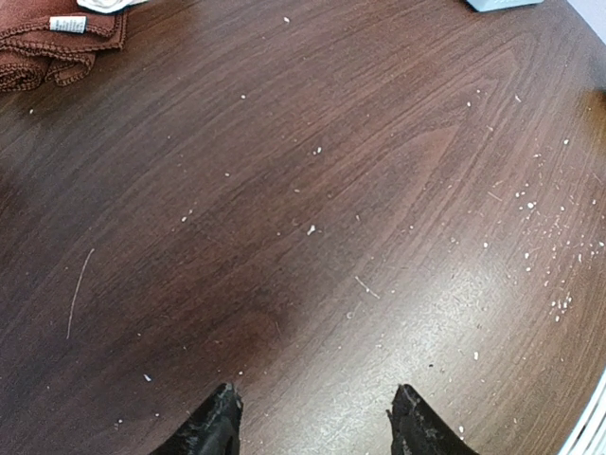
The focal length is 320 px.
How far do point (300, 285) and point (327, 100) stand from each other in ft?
0.38

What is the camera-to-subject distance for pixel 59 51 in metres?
0.14

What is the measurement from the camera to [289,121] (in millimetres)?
183

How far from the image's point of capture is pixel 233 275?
6.38 inches

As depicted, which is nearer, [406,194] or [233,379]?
[233,379]

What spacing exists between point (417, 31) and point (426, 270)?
7.68 inches

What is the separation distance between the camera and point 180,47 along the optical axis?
182 millimetres

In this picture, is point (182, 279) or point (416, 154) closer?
point (182, 279)

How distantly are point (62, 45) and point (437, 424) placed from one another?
0.27 meters

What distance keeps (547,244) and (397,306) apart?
14.2cm

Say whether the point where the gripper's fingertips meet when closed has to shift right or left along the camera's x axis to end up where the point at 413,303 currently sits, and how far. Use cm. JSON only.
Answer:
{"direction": "right", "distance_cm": 5.8}

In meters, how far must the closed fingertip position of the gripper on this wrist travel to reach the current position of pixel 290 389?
0.07

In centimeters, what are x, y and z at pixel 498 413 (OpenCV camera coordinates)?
(12.9, 12.2, 17.1)

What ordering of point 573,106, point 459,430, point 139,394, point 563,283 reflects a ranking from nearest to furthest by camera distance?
point 139,394 < point 459,430 < point 563,283 < point 573,106

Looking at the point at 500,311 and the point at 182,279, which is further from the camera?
the point at 500,311

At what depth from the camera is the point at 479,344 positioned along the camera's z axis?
0.18 metres

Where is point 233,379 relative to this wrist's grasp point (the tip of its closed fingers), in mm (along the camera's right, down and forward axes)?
(-42, 21, 59)

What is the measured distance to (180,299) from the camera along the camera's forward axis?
0.509 ft

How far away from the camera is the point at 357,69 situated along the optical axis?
199 mm

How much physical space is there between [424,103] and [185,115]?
161 mm

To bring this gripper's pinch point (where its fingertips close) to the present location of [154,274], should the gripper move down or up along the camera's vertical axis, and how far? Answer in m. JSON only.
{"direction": "up", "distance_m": 0.033}

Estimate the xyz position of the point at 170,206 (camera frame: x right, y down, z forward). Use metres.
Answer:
(-0.077, -0.017, 0.163)

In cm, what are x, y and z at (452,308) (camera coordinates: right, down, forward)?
(8.6, 4.3, 17.8)

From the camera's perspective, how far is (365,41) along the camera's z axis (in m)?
0.21

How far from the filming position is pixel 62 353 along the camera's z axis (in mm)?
137

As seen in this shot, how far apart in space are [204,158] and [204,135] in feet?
0.05

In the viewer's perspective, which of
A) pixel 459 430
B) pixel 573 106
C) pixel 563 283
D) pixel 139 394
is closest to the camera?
pixel 139 394
